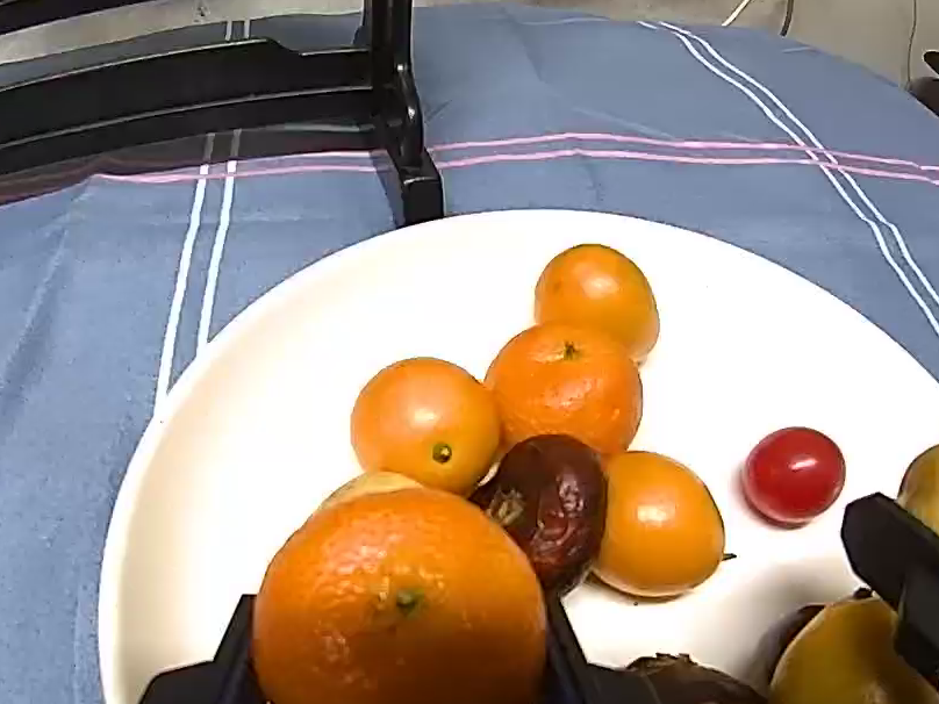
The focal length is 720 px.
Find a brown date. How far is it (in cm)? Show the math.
Position in the image: (549, 500)
Endpoints: (512, 446), (597, 553)
Size in pixels = sqrt((597 - 512)**2 + (553 - 446)**2) = 137 px
Actual size ~ 3.0 cm
Distance from the camera = focal length * actual size / size in pixels = 720 * 3.0 / 137 = 15.8 cm
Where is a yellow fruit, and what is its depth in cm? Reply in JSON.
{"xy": [839, 697], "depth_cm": 10.7}
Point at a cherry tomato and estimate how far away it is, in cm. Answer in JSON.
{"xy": [793, 473], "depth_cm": 17.2}
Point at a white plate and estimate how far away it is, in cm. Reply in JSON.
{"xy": [281, 343], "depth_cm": 19.8}
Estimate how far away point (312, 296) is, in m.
0.20
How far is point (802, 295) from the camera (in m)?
0.21
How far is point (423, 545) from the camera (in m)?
0.10
